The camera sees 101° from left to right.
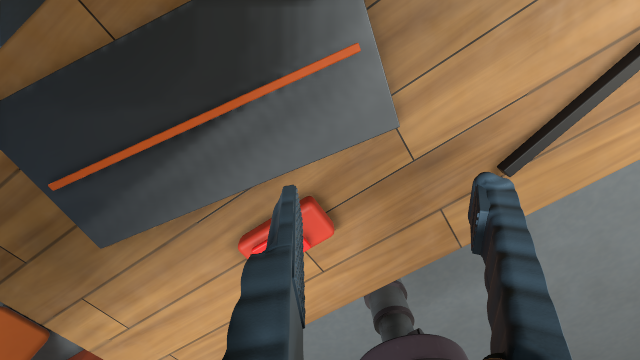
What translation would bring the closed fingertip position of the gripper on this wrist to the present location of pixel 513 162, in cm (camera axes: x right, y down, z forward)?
(28.6, -4.3, 17.1)

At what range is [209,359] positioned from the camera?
21.94 inches

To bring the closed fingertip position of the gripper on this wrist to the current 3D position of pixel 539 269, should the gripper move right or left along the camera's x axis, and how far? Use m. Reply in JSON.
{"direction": "right", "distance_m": 0.101}

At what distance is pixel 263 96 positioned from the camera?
0.323 meters

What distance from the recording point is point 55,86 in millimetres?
308

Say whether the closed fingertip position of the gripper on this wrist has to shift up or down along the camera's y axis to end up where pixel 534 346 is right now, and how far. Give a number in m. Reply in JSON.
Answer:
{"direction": "down", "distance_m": 0.031}

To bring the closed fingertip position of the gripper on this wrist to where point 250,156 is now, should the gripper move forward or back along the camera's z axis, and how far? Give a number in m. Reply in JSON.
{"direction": "forward", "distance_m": 0.153}

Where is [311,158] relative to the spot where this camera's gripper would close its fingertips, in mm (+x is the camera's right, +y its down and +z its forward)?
(3, -48, 158)

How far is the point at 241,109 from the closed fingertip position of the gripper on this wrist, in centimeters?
18.4

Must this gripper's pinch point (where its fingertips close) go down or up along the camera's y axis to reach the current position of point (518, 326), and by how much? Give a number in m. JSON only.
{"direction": "down", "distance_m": 0.029}

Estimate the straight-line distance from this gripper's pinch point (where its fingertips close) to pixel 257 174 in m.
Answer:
0.181

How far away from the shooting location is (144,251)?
43.1 centimetres

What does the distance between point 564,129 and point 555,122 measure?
14 mm

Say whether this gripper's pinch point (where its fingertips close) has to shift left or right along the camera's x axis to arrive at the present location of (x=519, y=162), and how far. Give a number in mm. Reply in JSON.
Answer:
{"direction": "right", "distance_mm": 294}

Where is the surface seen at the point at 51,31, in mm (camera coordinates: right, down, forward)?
(-299, -165, 296)

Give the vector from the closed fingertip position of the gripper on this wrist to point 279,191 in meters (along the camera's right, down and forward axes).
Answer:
(-0.045, -0.002, 0.193)

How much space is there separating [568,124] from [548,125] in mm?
20

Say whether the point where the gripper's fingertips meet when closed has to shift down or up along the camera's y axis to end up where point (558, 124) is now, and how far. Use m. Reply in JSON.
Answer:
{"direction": "up", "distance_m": 0.092}

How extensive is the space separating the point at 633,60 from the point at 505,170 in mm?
184

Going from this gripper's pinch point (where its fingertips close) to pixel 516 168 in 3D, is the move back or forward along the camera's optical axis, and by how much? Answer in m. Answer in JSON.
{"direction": "forward", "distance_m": 0.175}
